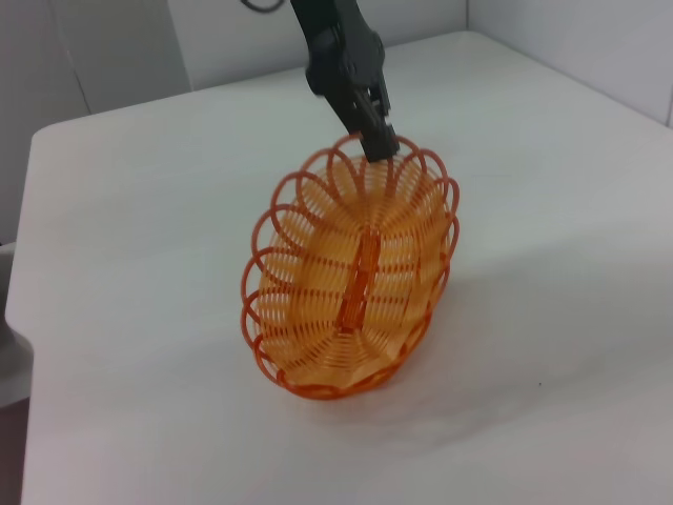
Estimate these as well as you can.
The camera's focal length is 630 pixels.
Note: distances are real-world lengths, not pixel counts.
I'm wondering how far the spot at pixel column 14, row 379 is from the spot at pixel column 359, row 211. No need to be exact.
Answer: 531mm.
I'm wondering how far the spot at pixel column 126, row 241 is from the spot at pixel column 590, row 55. No need to be exact.
Answer: 517mm.
I'm wondering how far the spot at pixel column 167, row 82 is from the spot at pixel column 274, row 306. No need to be exact.
Answer: 873mm.
From the camera, how far is the spot at pixel column 160, row 181? No need to be exact.
Answer: 650mm.
Which sits further from the lens, the spot at pixel column 274, row 306 or the spot at pixel column 167, row 82?
Answer: The spot at pixel column 167, row 82.
What distance separates the spot at pixel column 359, row 211 from the camera? No need to be exact.
Answer: 424mm.
